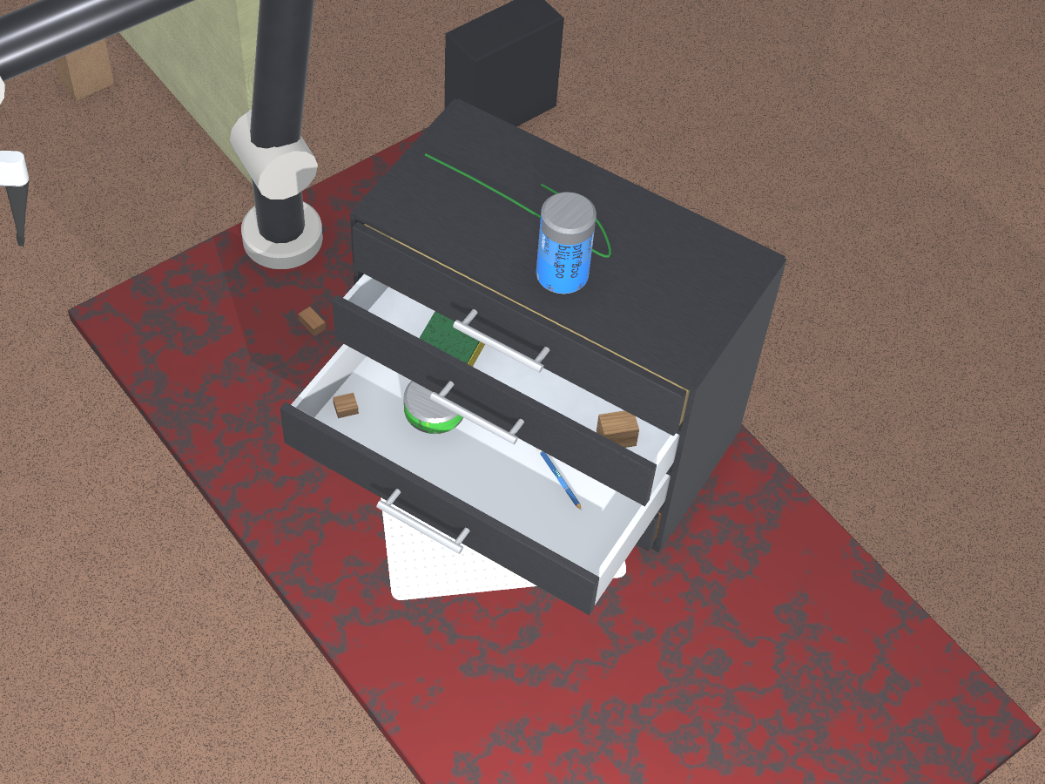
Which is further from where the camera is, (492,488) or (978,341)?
(978,341)

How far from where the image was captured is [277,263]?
257.2 centimetres

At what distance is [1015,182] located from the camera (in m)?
4.052

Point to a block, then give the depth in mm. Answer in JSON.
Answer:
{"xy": [619, 428], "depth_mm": 2155}

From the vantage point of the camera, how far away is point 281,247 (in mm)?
2568

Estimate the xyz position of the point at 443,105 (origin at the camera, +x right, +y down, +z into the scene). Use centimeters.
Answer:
(-19.3, -70.1, 410.9)

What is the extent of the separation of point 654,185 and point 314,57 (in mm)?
919

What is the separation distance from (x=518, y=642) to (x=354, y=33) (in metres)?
2.390

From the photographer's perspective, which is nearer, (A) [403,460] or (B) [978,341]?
(A) [403,460]

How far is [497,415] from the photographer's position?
2174 mm

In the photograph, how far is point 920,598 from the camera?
11.087 feet

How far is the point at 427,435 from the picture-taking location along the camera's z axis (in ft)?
7.528

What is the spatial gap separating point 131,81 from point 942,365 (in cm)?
205.0

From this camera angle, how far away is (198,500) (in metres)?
3.431

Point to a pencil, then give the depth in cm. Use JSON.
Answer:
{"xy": [560, 478], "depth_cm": 225.7}

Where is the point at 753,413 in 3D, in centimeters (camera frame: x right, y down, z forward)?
(49.9, 4.6, 362.3)

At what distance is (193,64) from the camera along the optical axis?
384.7cm

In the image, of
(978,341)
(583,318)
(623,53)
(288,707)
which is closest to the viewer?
(583,318)

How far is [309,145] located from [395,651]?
2.044 meters
